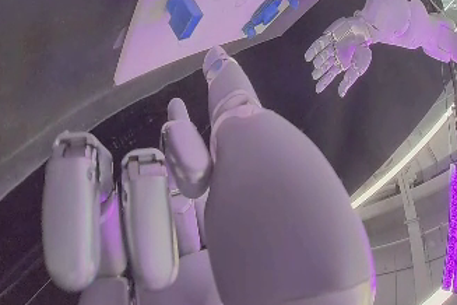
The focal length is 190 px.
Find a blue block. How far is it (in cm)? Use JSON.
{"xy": [183, 10], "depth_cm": 11.3}
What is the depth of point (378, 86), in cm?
103.7
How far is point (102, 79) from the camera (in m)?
0.14
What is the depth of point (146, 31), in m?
0.13
